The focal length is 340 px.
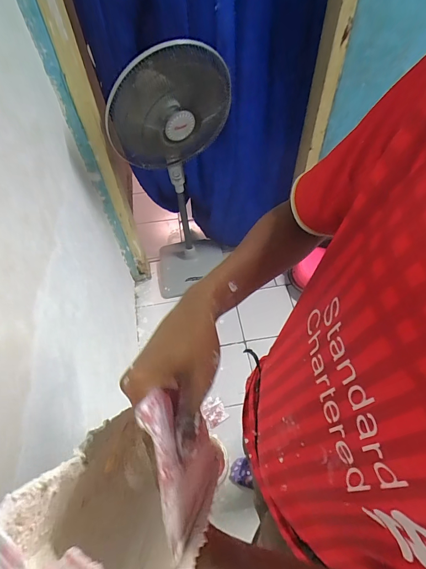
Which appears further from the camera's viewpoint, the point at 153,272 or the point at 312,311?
the point at 153,272

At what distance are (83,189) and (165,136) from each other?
1.303 feet

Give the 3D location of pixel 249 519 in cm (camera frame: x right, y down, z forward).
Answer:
(13.5, 87.8, 125.8)

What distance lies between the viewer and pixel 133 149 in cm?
110.2

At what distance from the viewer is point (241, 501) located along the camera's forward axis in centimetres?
126.2

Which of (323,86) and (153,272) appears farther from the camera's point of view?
(153,272)

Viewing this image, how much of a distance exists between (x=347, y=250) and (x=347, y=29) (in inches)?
42.97

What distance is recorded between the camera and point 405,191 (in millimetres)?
235

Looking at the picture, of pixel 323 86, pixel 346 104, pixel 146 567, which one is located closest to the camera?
pixel 146 567

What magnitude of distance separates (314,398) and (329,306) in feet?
0.320

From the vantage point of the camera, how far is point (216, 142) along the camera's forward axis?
4.326 feet

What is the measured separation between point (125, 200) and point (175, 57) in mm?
706

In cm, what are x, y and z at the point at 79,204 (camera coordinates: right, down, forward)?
(-50.2, -29.9, 126.1)

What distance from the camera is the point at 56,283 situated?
817 millimetres

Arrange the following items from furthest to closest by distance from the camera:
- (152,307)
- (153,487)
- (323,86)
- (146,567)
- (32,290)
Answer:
(152,307), (323,86), (32,290), (153,487), (146,567)

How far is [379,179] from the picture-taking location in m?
0.264

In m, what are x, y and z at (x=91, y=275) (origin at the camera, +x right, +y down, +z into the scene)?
(-0.413, -0.029, 1.141)

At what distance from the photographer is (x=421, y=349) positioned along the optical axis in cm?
21.4

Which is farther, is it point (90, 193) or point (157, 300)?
point (157, 300)

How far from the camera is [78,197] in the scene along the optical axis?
49.22 inches

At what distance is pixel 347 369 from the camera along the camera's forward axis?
29.7cm

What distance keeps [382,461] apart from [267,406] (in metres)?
0.234

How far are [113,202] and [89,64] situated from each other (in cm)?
51.0
